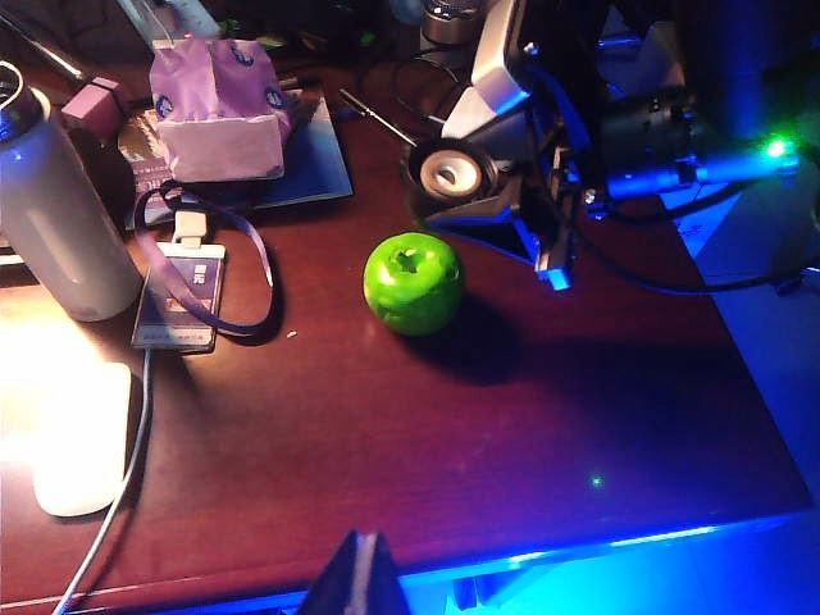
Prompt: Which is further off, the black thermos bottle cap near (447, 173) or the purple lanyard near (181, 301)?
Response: the purple lanyard

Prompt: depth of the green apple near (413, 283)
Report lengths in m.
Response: 0.436 metres

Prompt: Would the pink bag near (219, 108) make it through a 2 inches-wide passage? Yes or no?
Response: no

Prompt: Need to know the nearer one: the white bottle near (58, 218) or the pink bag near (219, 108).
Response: the white bottle

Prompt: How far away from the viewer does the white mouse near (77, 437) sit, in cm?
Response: 40.9 centimetres

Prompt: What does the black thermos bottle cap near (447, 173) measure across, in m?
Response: 0.062 metres

